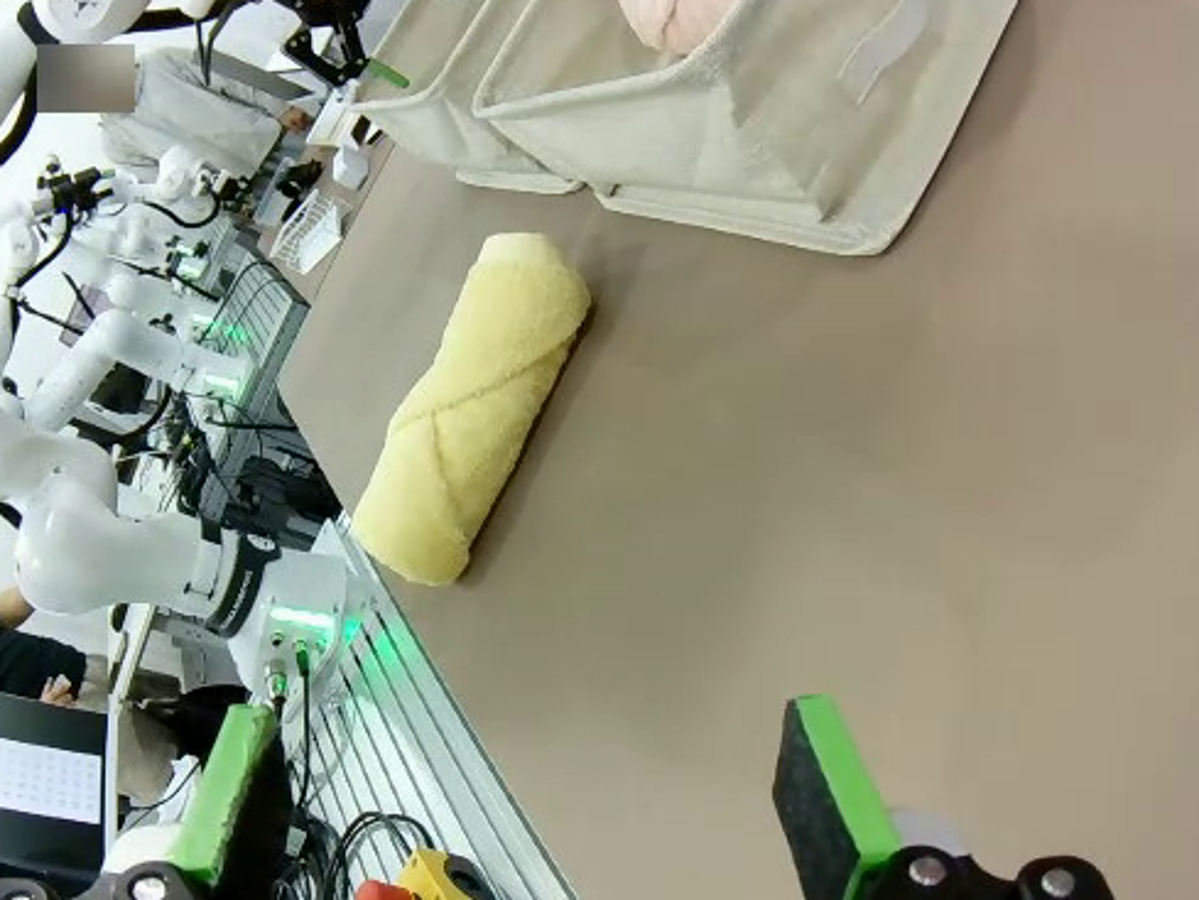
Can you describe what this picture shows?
A gripper with green-edged jaws is over a brown tabletop holding a rolled yellow towel and beige fabric containers, with white robot arms and cables in the background.
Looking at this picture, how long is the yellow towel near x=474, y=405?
221 millimetres.
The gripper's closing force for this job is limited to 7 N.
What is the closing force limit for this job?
7 N
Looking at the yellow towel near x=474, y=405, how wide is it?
78 millimetres.
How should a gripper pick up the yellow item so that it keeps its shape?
Grip it gently across its narrow middle and lift it slowly so it doesn't unroll.
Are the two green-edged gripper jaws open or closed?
Open
